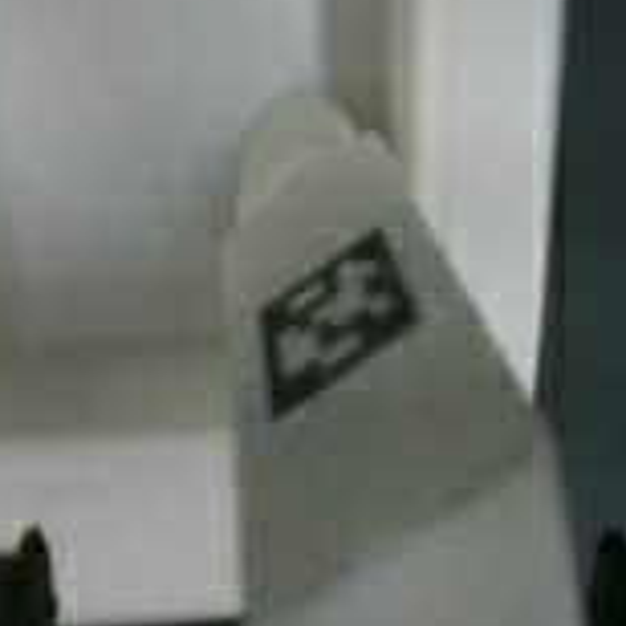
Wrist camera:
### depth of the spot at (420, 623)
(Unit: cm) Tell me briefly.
It's roughly 6.2 cm from the lens.

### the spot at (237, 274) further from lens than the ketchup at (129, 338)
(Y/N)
I can't see the ketchup here.

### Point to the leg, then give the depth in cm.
(367, 376), 7.6 cm

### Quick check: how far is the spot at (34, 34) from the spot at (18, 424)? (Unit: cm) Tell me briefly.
The distance is about 4.8 cm.

